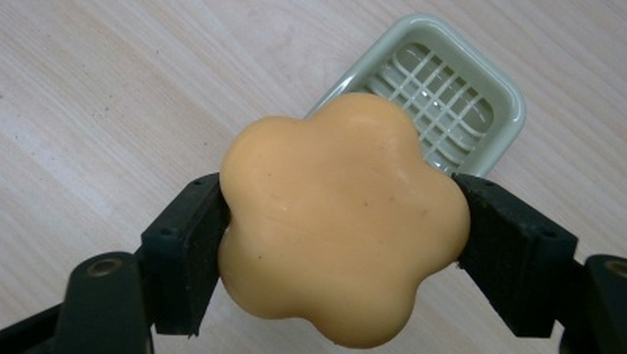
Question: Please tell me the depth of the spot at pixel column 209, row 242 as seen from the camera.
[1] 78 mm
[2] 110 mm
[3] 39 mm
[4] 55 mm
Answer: [1]

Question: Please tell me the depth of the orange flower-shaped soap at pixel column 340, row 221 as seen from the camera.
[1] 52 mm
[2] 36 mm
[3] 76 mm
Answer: [3]

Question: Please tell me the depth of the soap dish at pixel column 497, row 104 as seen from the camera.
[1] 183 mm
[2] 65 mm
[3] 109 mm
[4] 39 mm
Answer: [1]

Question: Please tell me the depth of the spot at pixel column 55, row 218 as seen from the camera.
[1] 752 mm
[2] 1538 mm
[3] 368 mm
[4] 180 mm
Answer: [4]

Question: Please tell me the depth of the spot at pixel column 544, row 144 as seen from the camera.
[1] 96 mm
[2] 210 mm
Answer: [2]

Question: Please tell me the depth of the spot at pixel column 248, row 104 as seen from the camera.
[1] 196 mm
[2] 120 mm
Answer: [1]

